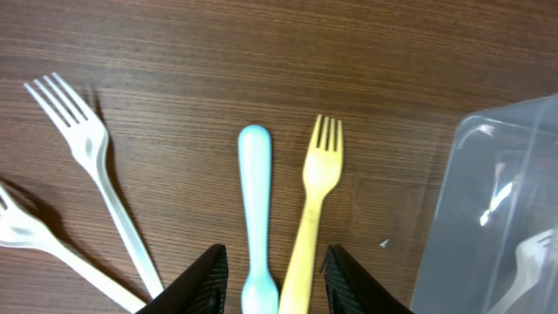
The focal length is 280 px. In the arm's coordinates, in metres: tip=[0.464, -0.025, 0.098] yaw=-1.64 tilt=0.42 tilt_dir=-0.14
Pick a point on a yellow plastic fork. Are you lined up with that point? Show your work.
Yellow plastic fork: pixel (324, 155)
Where the gripper would land: (272, 199)
Error right in the image ≈ 0.035 m
Error up in the image ≈ 0.031 m
Image right, in the arm's axes = (cos(yaw), sin(yaw)) = (cos(-1.64), sin(-1.64)) = (-0.069, -0.998)
Image up, in the arm's axes = (-sin(yaw), cos(yaw)) = (0.998, -0.069)
Move = error right · image right + error up · image up = 0.035 · (-0.069, -0.998) + 0.031 · (0.998, -0.069) = (0.029, -0.037) m
Goal = tip + move = (0.464, -0.025) + (0.029, -0.037) = (0.493, -0.062) m
Length of the move = √(0.029² + (-0.037)²) = 0.047 m
Lined up (within 0.02 m)? 0.047 ≥ 0.02, so no
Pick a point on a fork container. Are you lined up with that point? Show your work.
Fork container: pixel (497, 208)
Where the gripper would land: (272, 199)
Error right in the image ≈ 0.171 m
Error up in the image ≈ -0.008 m
Image right, in the arm's axes = (cos(yaw), sin(yaw)) = (cos(-1.64), sin(-1.64)) = (-0.069, -0.998)
Image up, in the arm's axes = (-sin(yaw), cos(yaw)) = (0.998, -0.069)
Move = error right · image right + error up · image up = 0.171 · (-0.069, -0.998) + (-0.008) · (0.998, -0.069) = (-0.020, -0.170) m
Goal = tip + move = (0.464, -0.025) + (-0.020, -0.170) = (0.444, -0.195) m
Length of the move = √((-0.020)² + (-0.170)²) = 0.171 m
Lined up (within 0.02 m)? 0.171 ≥ 0.02, so no
